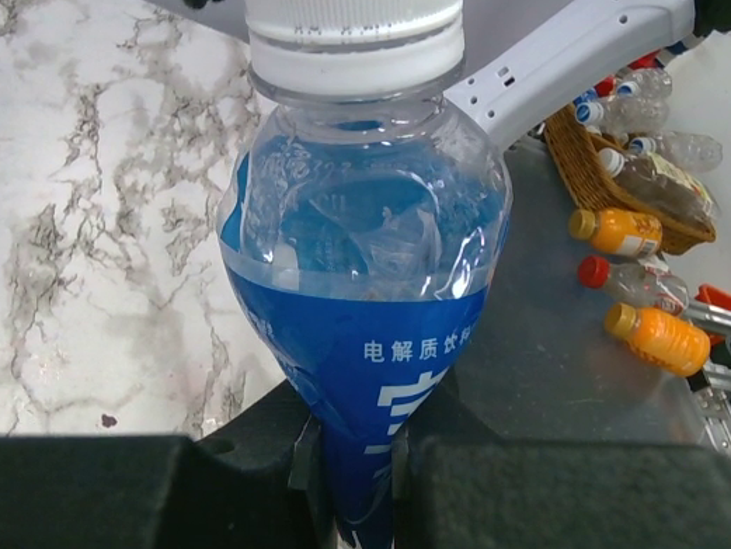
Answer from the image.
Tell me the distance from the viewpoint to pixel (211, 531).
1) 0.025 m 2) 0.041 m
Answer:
2)
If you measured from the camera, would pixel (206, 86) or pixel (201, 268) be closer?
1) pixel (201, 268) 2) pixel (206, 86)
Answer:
1)
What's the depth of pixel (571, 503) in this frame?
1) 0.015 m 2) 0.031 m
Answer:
2)
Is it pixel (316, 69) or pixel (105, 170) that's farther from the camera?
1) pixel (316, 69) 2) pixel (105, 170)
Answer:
2)
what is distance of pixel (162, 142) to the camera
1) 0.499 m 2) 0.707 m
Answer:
1)
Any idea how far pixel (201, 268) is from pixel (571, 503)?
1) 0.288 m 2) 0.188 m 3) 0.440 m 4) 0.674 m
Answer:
3)
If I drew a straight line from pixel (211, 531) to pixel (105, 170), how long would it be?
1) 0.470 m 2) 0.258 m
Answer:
1)
